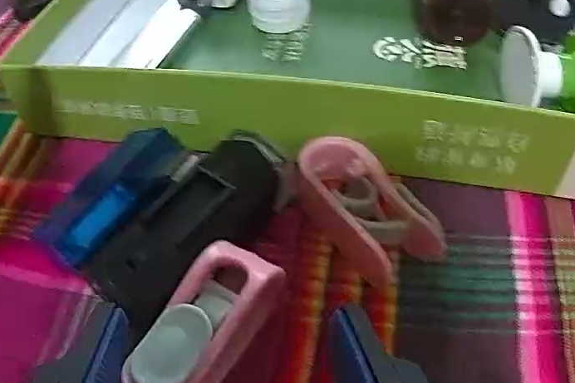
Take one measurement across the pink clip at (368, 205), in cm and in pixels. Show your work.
Physical size ≈ 2.5 cm
Edges: (330, 241), (394, 182)
Size in pixels = √((394 - 330)² + (241 - 182)²) = 87 px
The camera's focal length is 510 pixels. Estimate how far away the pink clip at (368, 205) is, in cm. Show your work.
Distance from the camera = focal length × physical size / size in pixels = 510 × 2.5 / 87 = 14.7 cm
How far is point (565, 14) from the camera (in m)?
0.18
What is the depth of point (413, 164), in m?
0.15
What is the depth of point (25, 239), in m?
0.17
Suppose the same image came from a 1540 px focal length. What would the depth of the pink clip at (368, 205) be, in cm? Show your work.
Distance from the camera = focal length × physical size / size in pixels = 1540 × 2.5 / 87 = 44.3 cm
